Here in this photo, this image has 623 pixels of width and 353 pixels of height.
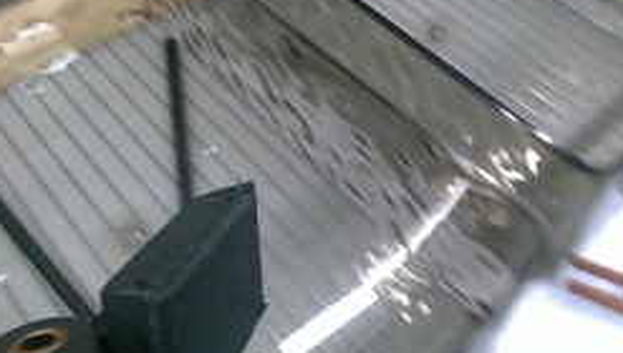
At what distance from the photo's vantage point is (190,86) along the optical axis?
277 mm

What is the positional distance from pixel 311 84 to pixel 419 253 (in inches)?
2.98

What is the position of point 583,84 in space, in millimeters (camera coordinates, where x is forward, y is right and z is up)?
(259, 137, 47)

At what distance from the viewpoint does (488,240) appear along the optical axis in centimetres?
16.0

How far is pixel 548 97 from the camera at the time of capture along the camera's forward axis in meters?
0.256

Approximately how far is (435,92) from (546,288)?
9.1 cm

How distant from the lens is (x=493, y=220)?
0.497 ft

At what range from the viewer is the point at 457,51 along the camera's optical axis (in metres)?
0.278

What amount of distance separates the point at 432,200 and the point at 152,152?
13.7 centimetres

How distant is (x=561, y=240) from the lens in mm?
178

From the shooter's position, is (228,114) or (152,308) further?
(228,114)

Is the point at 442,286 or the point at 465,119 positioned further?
the point at 442,286

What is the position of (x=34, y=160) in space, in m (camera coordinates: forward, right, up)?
(0.260, -0.118, 0.007)

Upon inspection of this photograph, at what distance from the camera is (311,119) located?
0.709 feet

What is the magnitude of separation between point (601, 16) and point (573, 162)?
0.181 m

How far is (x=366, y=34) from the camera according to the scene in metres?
0.195

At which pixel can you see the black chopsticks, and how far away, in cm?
(177, 114), 26.7 cm

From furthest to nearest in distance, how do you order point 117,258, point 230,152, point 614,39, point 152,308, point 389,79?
point 614,39, point 230,152, point 117,258, point 389,79, point 152,308
